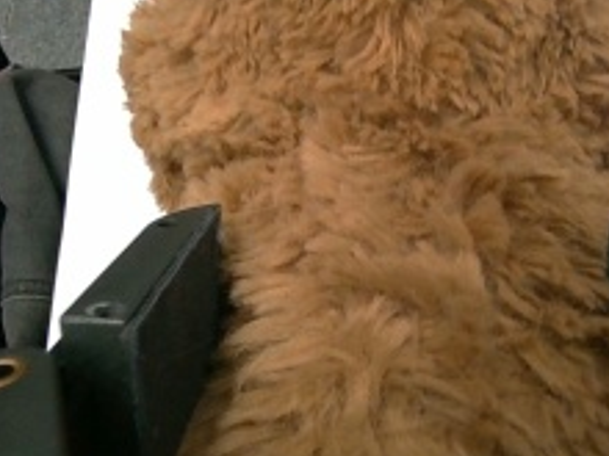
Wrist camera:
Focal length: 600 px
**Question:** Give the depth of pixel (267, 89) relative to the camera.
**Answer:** 4.1 inches

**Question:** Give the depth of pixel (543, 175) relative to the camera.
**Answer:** 3.7 inches

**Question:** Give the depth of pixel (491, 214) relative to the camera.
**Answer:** 3.6 inches

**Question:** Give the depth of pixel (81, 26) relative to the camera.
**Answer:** 44.1 inches

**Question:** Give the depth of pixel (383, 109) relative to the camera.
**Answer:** 3.9 inches

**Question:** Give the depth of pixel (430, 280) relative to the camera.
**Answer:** 3.4 inches

